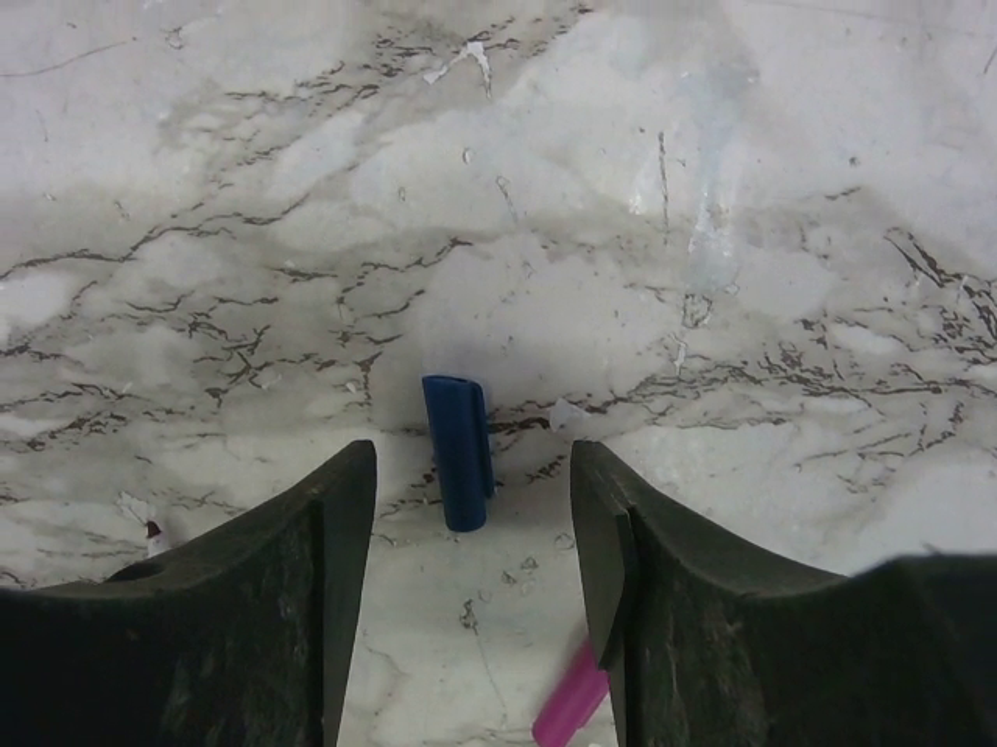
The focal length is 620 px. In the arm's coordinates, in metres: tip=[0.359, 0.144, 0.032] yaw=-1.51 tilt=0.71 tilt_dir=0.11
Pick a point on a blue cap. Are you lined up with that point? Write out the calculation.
Blue cap: pixel (455, 400)
Where the gripper would land if it went straight down: (475, 443)
Offset right in the image ≈ -0.004 m
Offset up in the image ≈ 0.011 m
Image right, in the arm's axes = (cos(yaw), sin(yaw)) = (cos(-1.51), sin(-1.51)) = (0.061, -0.998)
Image up, in the arm's axes = (-sin(yaw), cos(yaw)) = (0.998, 0.061)
Move = offset right × image right + offset up × image up = -0.004 × (0.061, -0.998) + 0.011 × (0.998, 0.061) = (0.011, 0.005) m
New position = tip + move = (0.359, 0.144) + (0.011, 0.005) = (0.370, 0.149) m
Distance to move = √(0.011² + 0.005²) = 0.012 m
Lined up (within 0.02 m)? 0.012 < 0.02, so yes
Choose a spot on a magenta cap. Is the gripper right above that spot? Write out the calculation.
Magenta cap: pixel (583, 685)
Where the gripper would land if it went straight down: (475, 443)
Offset right in the image ≈ 0.030 m
Offset up in the image ≈ -0.073 m
Image right, in the arm's axes = (cos(yaw), sin(yaw)) = (cos(-1.51), sin(-1.51)) = (0.061, -0.998)
Image up, in the arm's axes = (-sin(yaw), cos(yaw)) = (0.998, 0.061)
Move = offset right × image right + offset up × image up = 0.030 × (0.061, -0.998) + (-0.073) × (0.998, 0.061) = (-0.071, -0.034) m
New position = tip + move = (0.359, 0.144) + (-0.071, -0.034) = (0.288, 0.110) m
Distance to move = √((-0.071)² + (-0.034)²) = 0.079 m
Lined up (within 0.02 m)? 0.079 ≥ 0.02, so no
